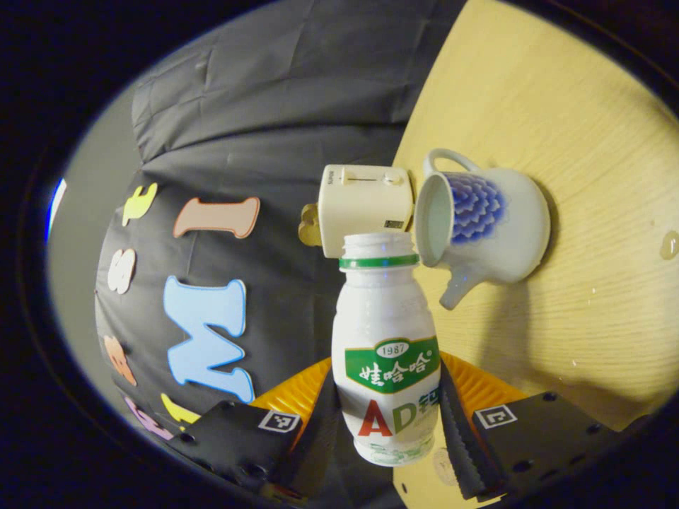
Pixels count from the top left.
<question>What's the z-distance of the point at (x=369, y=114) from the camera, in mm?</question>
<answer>About 512 millimetres</answer>
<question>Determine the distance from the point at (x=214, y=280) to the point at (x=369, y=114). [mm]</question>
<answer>About 662 millimetres</answer>
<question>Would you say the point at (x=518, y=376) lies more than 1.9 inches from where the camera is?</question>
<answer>Yes</answer>
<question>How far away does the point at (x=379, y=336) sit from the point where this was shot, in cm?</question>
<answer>About 8.8 centimetres</answer>
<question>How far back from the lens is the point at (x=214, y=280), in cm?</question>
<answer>About 55.8 centimetres</answer>
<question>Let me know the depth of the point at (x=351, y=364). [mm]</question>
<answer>About 92 millimetres</answer>
